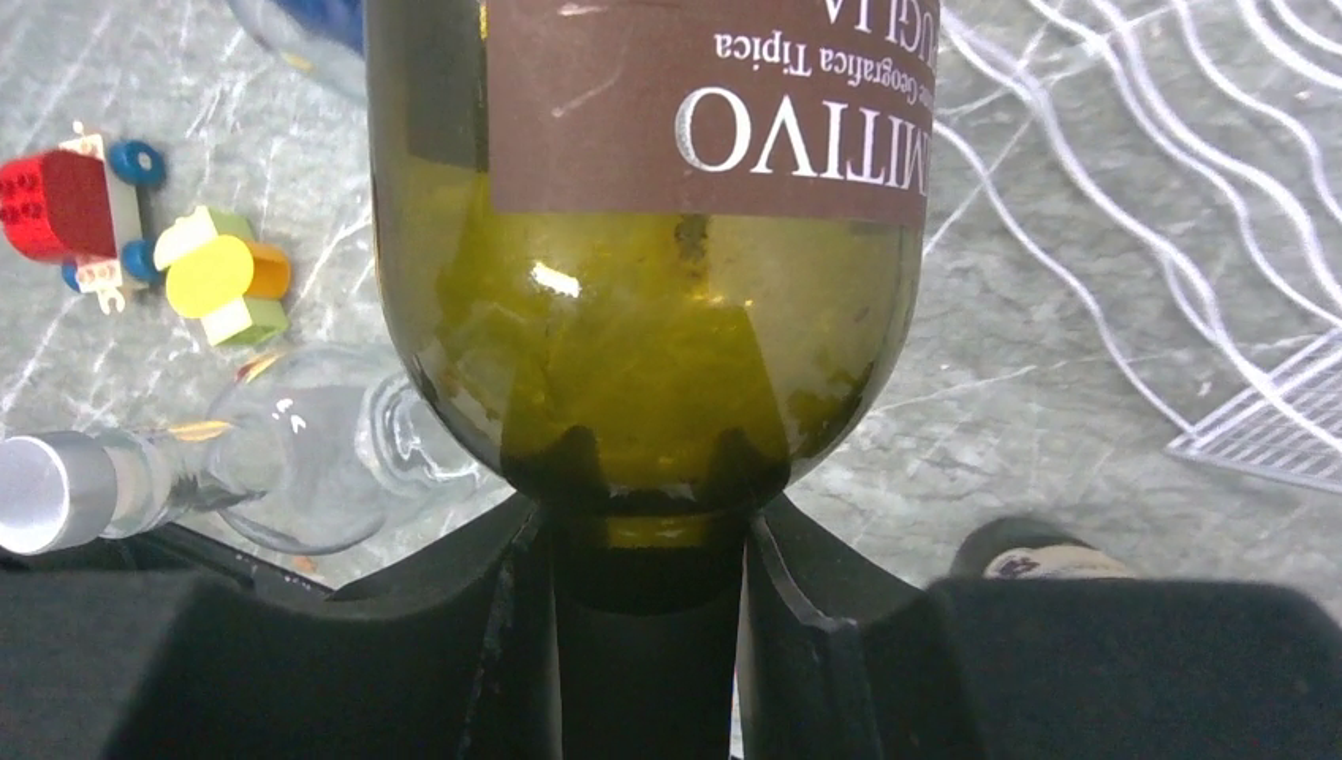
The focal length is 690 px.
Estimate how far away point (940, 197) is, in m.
0.37
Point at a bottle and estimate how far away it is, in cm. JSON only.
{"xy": [649, 159], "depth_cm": 8.0}
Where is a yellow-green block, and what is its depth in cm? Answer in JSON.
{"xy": [249, 320], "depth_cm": 41.1}
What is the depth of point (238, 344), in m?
0.43
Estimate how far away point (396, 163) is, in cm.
9.2
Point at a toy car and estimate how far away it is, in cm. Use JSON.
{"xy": [72, 189], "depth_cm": 40.8}
